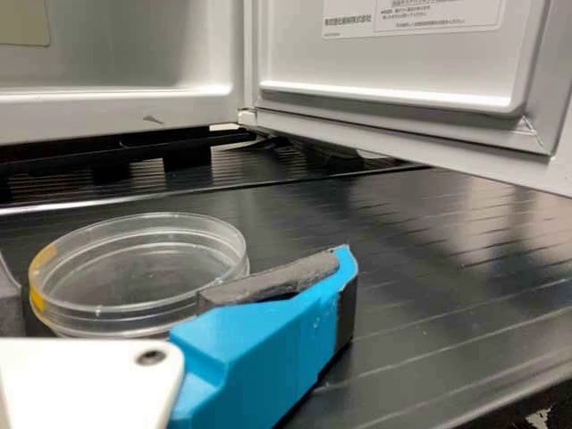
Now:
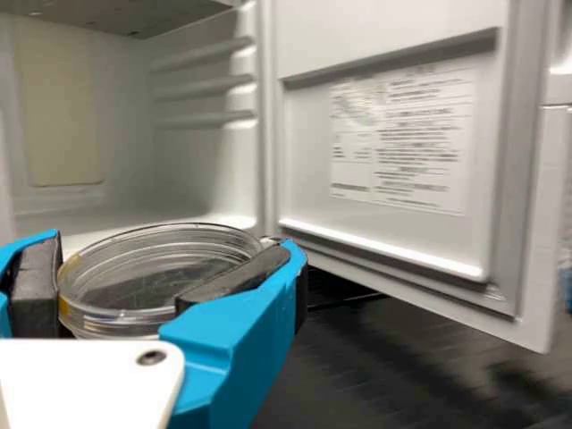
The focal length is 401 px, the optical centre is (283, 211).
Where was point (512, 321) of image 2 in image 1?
[546, 161]
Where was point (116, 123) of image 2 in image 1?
out of view
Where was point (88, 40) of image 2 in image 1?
out of view
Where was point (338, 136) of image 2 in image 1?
out of view
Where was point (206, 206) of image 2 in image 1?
[174, 74]
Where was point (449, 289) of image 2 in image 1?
[466, 132]
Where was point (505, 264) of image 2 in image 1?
[547, 86]
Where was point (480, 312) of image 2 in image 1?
[504, 156]
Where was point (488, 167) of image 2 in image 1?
out of view
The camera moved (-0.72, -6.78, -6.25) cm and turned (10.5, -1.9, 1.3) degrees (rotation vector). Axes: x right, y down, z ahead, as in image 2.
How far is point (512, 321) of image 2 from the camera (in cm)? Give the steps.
Same point in image 1: (546, 161)
Lens distortion: small
With the camera's turn undone = (546, 161) rotated by (-10.5, 1.9, -1.3) degrees = (563, 228)
Disparity in y = 228 - 321 = -93 px
Pixels from centre = 228 - 211 = 17 px
Depth = (focal length × move down - pixels from centre × move ahead) / disparity = (401 × (-6.78) - 17 × (-6.25)) / (-93) = (-2718.78 - (-106.25)) / (-93) = -2612.53 / (-93) = 28.1 cm
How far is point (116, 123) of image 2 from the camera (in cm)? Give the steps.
Same point in image 1: out of view, so can't triangulate
Depth by eye ≈ 65.9 cm
